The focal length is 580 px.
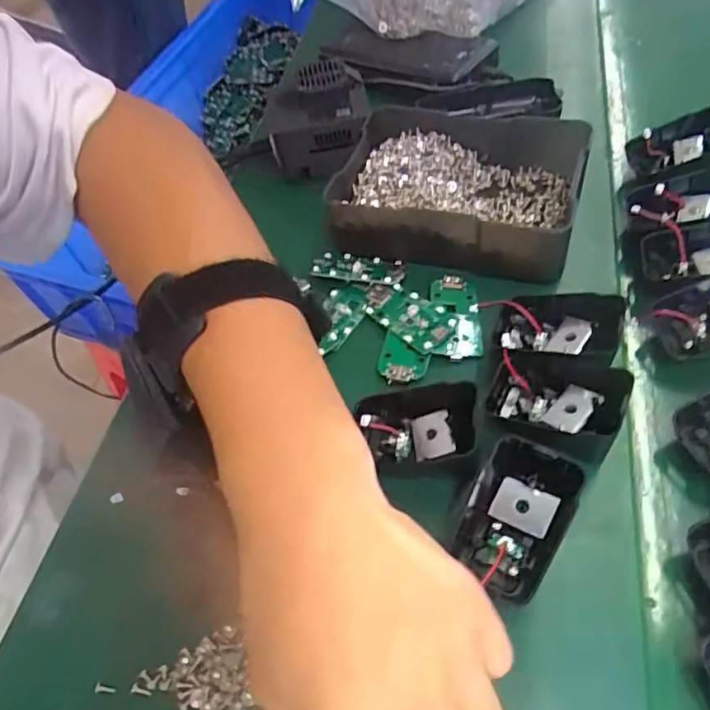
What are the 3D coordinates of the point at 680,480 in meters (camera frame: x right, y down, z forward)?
(0.182, 0.070, 0.307)

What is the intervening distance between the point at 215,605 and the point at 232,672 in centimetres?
3.0

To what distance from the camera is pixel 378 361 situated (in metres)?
0.347

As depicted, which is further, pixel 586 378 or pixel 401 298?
pixel 401 298

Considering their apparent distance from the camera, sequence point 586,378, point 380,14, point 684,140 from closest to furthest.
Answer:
point 586,378
point 684,140
point 380,14

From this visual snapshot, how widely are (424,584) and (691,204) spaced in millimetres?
328

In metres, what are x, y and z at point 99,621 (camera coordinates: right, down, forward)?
(-0.122, 0.129, 0.279)

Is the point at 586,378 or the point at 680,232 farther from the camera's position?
the point at 680,232

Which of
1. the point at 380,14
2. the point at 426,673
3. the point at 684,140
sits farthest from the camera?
the point at 380,14

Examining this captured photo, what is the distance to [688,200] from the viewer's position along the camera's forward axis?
0.382 meters

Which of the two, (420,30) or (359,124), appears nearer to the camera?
(359,124)

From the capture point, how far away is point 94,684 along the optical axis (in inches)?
10.36

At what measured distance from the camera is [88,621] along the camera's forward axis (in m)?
0.280

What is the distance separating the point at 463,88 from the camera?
472mm

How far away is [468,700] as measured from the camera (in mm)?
184

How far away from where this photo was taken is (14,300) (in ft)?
2.206

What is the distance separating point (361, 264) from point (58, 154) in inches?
7.37

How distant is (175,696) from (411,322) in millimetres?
232

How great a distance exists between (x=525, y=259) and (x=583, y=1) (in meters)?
0.434

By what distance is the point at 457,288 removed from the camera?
372mm

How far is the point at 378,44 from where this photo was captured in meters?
0.535

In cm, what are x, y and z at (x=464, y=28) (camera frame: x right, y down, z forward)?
(9.5, -27.7, 50.5)

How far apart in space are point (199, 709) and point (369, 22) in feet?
1.782
